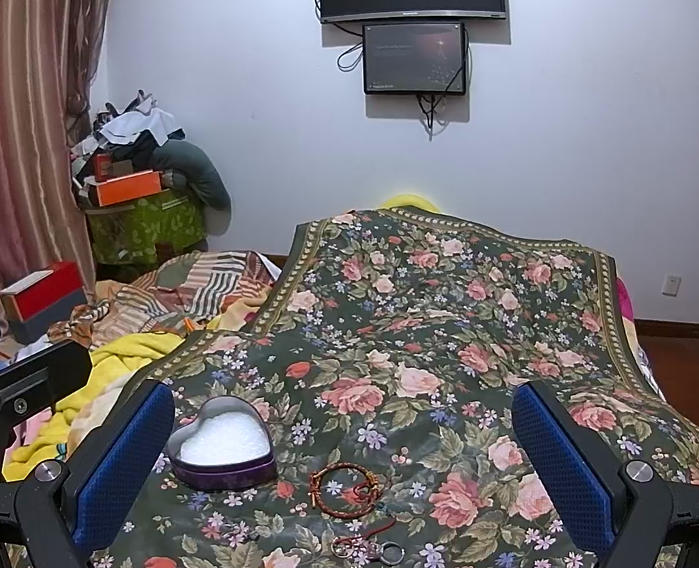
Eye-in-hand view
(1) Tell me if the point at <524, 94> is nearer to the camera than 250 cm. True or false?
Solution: True.
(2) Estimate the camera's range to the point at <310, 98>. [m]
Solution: The depth is 1.550 m.
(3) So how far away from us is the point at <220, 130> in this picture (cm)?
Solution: About 171.7 cm.
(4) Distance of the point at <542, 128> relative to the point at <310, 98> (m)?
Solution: It comes to 0.949 m.
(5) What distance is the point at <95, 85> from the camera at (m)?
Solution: Somewhere near 1.706 m.
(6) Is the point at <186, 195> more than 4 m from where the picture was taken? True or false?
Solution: False.
